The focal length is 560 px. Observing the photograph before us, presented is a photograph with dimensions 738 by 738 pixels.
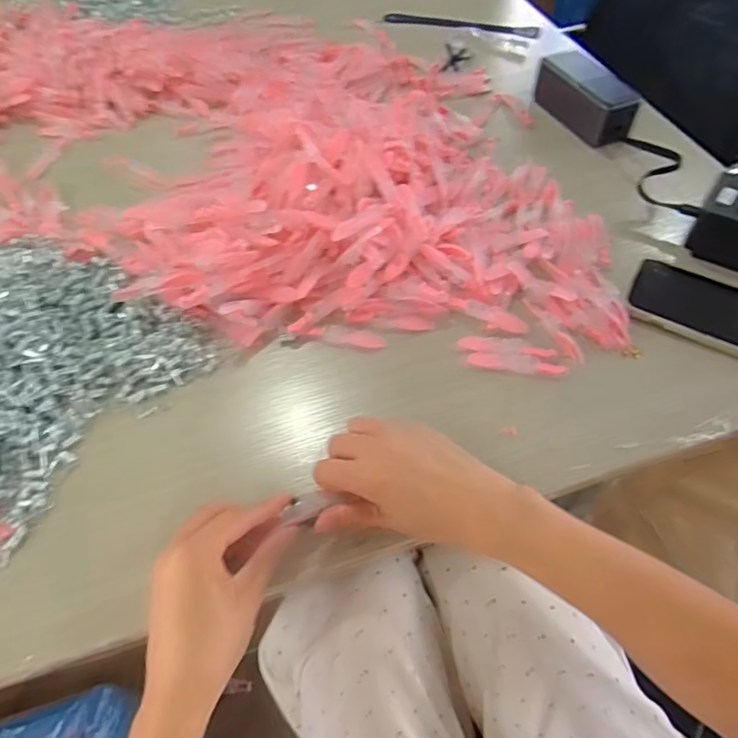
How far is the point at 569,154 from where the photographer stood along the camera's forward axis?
2.050 ft

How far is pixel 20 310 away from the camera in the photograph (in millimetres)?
454

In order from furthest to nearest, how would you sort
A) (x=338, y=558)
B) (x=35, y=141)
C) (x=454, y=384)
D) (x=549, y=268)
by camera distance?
1. (x=35, y=141)
2. (x=549, y=268)
3. (x=454, y=384)
4. (x=338, y=558)

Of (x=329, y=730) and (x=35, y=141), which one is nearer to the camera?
(x=329, y=730)

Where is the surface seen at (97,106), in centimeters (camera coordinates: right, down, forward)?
(-32.5, -31.4, 66.7)

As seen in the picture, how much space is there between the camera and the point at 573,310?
467mm

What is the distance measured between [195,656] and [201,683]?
0.013 metres

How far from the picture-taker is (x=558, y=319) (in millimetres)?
462

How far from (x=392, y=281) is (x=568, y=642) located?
313mm

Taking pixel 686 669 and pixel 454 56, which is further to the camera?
pixel 454 56

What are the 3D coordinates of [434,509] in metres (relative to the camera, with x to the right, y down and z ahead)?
(0.039, 0.084, 0.334)

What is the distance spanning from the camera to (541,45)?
0.721 m

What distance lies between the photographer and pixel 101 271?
503mm

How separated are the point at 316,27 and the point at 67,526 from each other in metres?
0.724

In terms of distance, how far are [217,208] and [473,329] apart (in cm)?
25.8

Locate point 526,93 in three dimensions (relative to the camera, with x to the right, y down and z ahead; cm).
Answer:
(19.2, -33.4, 67.7)

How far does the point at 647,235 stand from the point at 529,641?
0.385 m

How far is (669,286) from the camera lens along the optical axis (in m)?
0.483

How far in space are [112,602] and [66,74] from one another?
632 mm

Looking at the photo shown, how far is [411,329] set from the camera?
0.475 metres

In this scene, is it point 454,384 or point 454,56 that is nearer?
point 454,384

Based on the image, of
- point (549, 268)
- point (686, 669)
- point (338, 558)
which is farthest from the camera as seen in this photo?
point (549, 268)

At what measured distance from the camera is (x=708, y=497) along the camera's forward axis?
1.088 meters
